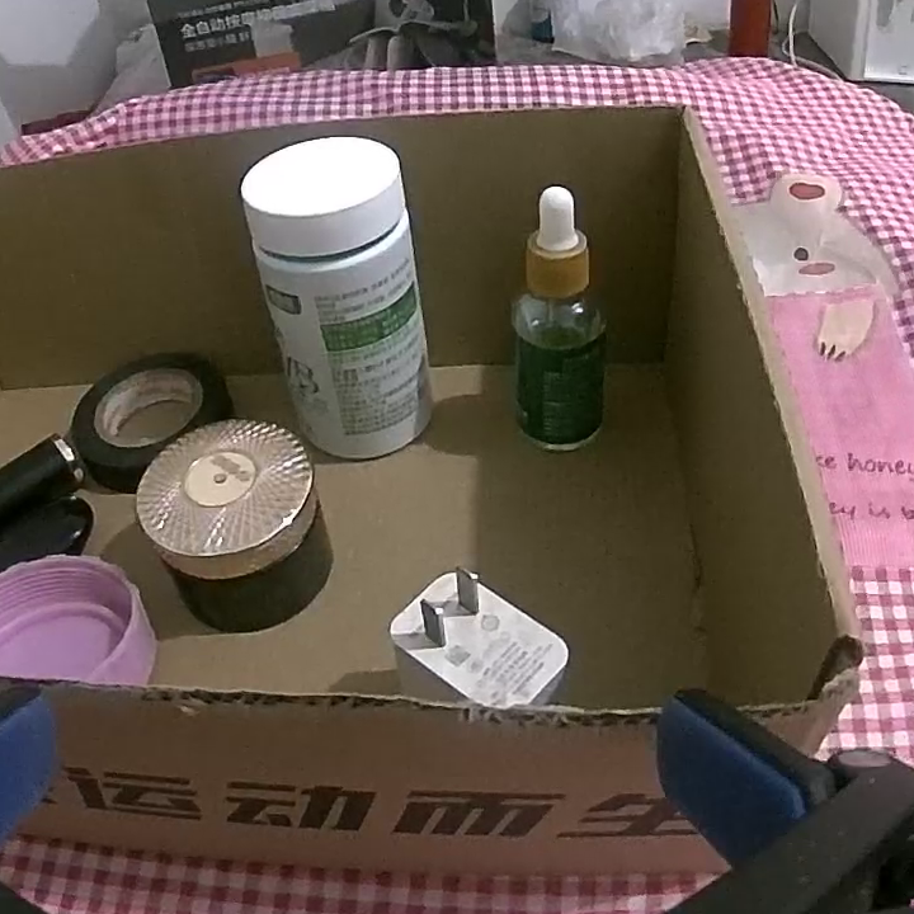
Query: If the white pill bottle @ (342,311) tows the pink paper strip behind it, which way is the pair heading in the image, right or left?
Result: left
Query: Pushing it toward the image centre, which direction does the purple lid @ (50,635) go: right or left?
Result: right
Query: If you nudge a selection box from the white plug adapter to the purple lid @ (50,635) on this image using arrow keys, do you press right or left?
Result: left
Query: From the camera's view, which way should the pink paper strip be slid if it is meant to get closer to the white pill bottle @ (342,311) sideways: right or left?
Result: left
Query: If the gold lid @ (234,521) is handed over to where the green dropper bottle @ (560,337) sits, which way does it travel in the image, left or right?
Result: right
